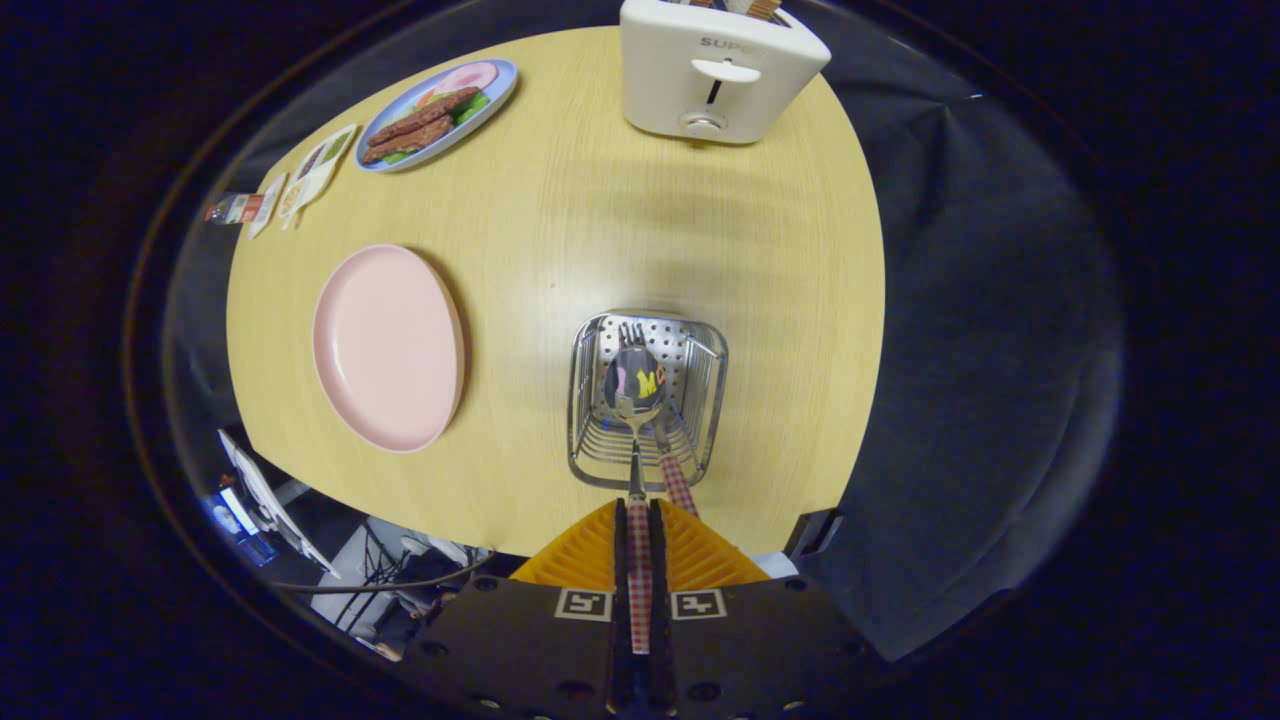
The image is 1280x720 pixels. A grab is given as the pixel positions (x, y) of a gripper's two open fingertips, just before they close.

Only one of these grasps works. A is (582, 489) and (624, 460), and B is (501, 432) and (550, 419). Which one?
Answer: A

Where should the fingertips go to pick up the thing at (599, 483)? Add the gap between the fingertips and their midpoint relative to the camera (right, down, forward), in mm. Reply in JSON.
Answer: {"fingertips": [[551, 454], [603, 439]], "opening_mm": 49, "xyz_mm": [-60, 77, 259]}

